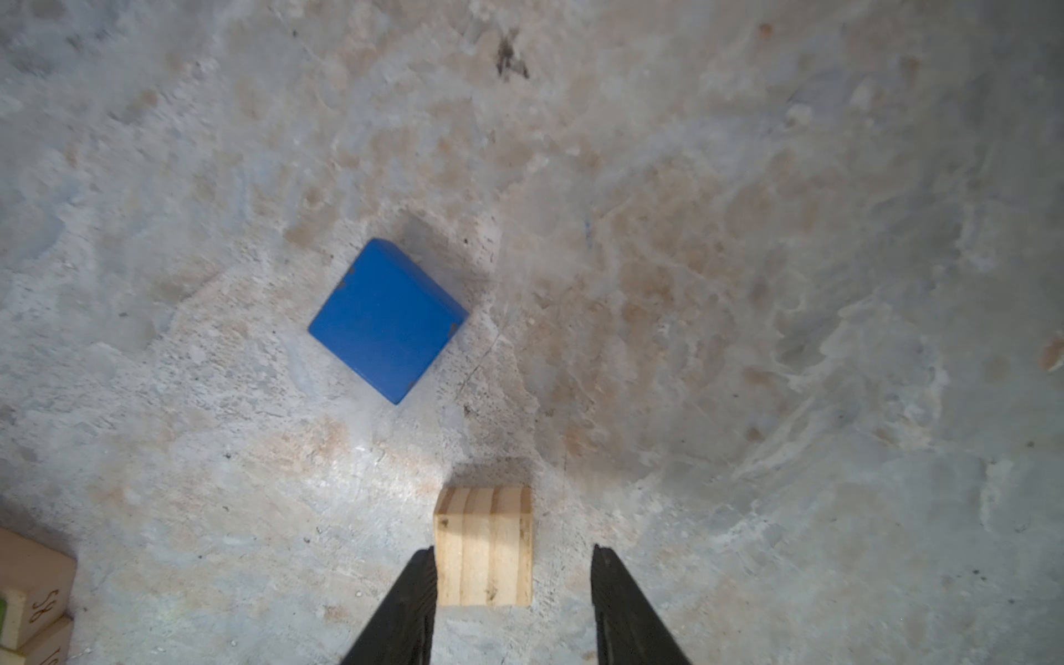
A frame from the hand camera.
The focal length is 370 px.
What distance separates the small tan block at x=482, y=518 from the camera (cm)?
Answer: Approximately 10.9 centimetres.
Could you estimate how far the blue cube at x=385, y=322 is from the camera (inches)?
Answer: Approximately 3.8 inches.
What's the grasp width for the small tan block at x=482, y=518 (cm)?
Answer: Approximately 2.9 centimetres.
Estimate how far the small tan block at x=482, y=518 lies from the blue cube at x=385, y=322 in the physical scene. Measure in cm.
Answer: Approximately 5.9 centimetres.
